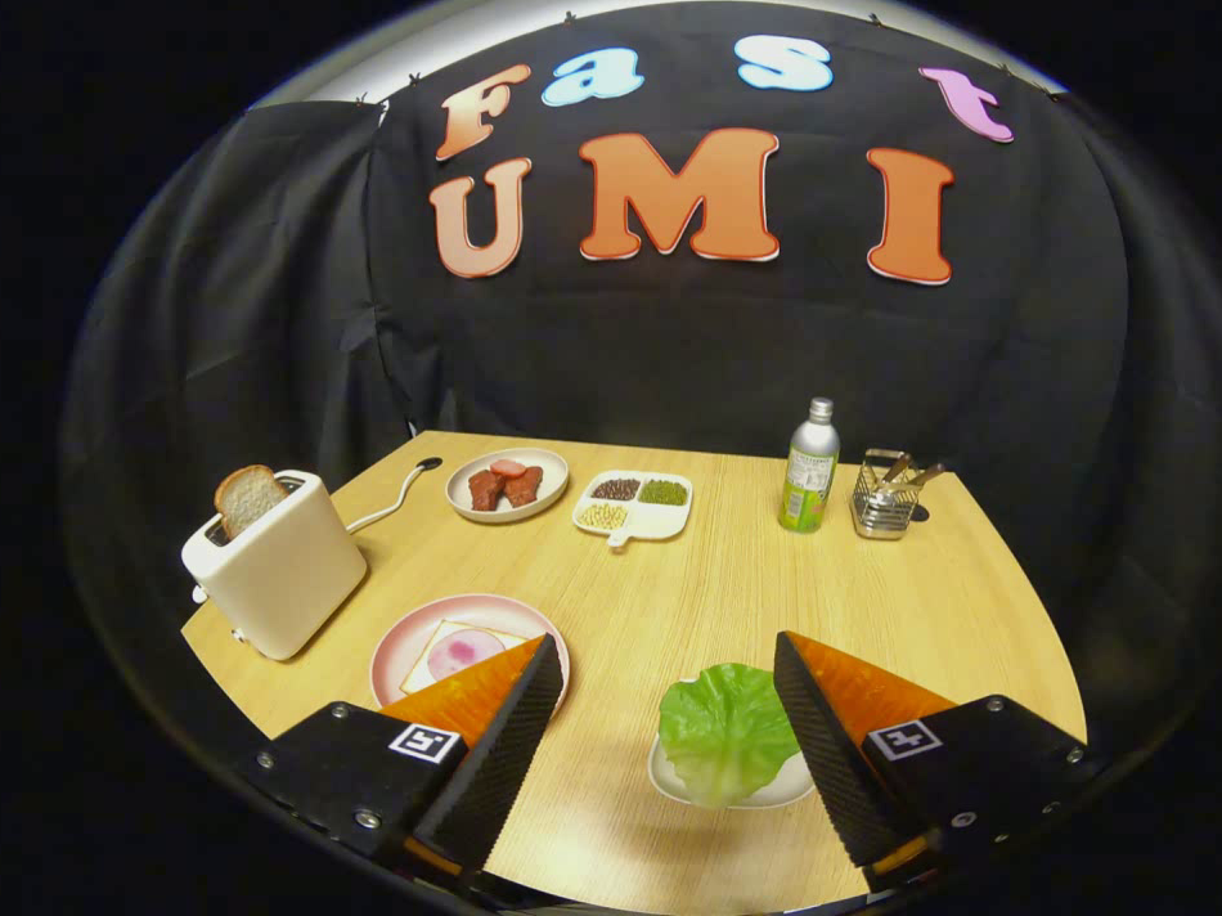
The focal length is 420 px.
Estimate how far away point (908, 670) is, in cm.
31.7
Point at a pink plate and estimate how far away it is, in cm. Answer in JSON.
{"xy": [490, 611], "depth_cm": 38.5}
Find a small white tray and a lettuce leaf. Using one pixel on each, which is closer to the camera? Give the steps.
Small white tray: at (656, 521), depth ≈ 55.2 cm
Lettuce leaf: at (726, 727), depth ≈ 19.0 cm
Comparison: 19.0 < 55.2
Answer: lettuce leaf
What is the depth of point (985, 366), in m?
0.61
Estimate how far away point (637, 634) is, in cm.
38.8
